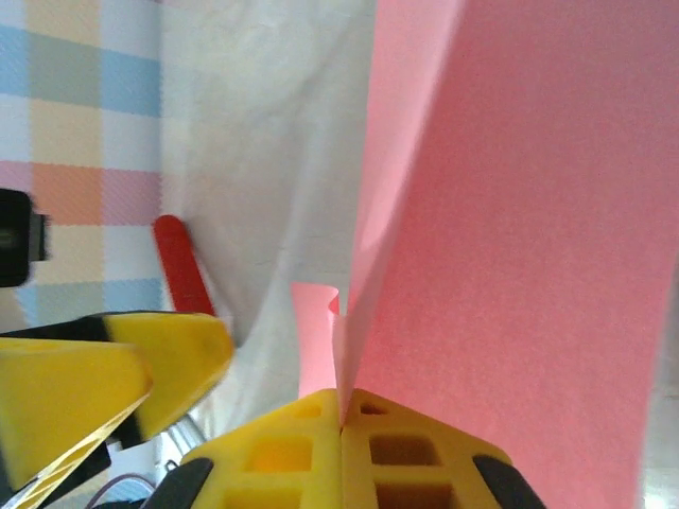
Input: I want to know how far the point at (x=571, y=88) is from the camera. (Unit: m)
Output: 0.149
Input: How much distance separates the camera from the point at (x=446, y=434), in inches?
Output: 2.7
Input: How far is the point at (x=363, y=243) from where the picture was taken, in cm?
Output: 24.3
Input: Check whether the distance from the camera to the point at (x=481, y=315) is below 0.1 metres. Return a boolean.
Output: false
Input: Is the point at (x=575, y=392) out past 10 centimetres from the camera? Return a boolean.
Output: true
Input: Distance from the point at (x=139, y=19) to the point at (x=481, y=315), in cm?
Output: 69.3
